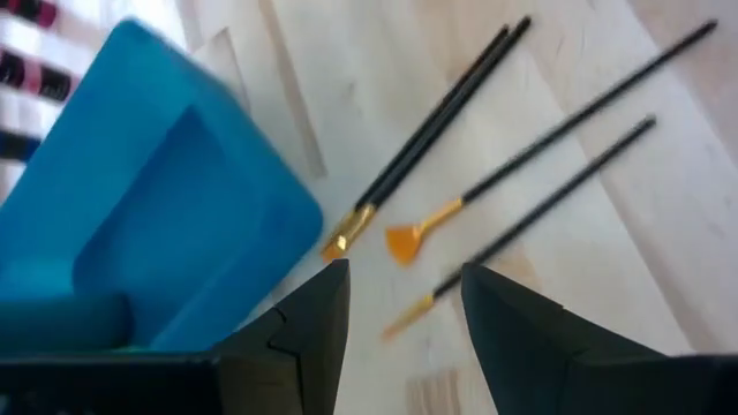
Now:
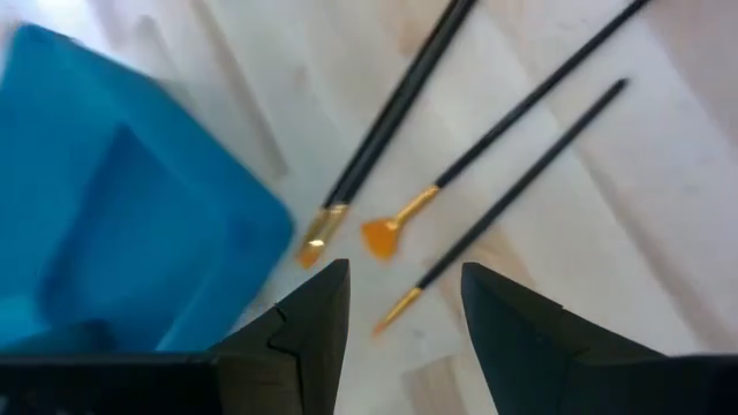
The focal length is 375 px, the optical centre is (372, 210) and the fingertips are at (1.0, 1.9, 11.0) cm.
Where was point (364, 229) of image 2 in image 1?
[389, 233]
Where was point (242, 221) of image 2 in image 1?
[276, 215]
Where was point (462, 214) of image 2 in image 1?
[485, 229]
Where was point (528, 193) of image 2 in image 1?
[551, 214]
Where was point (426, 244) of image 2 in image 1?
[446, 254]
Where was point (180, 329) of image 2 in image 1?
[195, 310]
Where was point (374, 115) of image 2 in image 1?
[413, 131]
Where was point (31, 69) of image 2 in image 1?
[123, 59]
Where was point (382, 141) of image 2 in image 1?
[418, 153]
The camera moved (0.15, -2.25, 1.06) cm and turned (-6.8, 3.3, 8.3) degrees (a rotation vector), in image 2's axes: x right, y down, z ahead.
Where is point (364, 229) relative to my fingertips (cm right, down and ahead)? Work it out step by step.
In image 1: (389, 233)
Lens distortion: small
Corrected for the turn = (389, 233) rotated by (6.8, -3.3, -8.3) degrees = (367, 187)
Parallax in y = 187 − 229 = -42 px
Pixels from centre = 187 − 210 = -23 px
Depth = (focal length × move down − pixels from centre × move ahead) / parallax = (375 × (-2.25) − (-23) × 1.06) / (-42) = (-843.75 − (-24.38)) / (-42) = -819.37 / (-42) = 19.5 cm
Right of the camera = (x − centre x) × depth / focal length = (364 − 372) × 19.5 / 375 = -0.4 cm
Down from the camera = (y − centre y) × depth / focal length = (229 − 210) × 19.5 / 375 = 1.0 cm
From the fingertips = (right, down, depth) − fingertips = (-0.4, 1.0, 19.5) − (1.0, 1.9, 11.0) = (-1.4, -0.9, 8.5) cm
Is that point where the fingertips would close? no
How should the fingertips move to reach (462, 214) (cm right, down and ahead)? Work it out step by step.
In image 1: (485, 229)
Lens distortion: small
Corrected for the turn = (485, 229) rotated by (6.8, -3.3, -8.3) degrees = (461, 170)
Parallax in y = 170 − 214 = -44 px
Pixels from centre = 170 − 210 = -40 px
Depth = (focal length × move down − pixels from centre × move ahead) / parallax = (375 × (-2.25) − (-40) × 1.06) / (-44) = (-843.75 − (-42.4)) / (-44) = -801.35 / (-44) = 18.2 cm
Right of the camera = (x − centre x) × depth / focal length = (462 − 372) × 18.2 / 375 = 4.4 cm
Down from the camera = (y − centre y) × depth / focal length = (214 − 210) × 18.2 / 375 = 0.2 cm
From the fingertips = (right, down, depth) − fingertips = (4.4, 0.2, 18.2) − (1.0, 1.9, 11.0) = (3.4, -1.7, 7.2) cm
Is that point where the fingertips would close? no
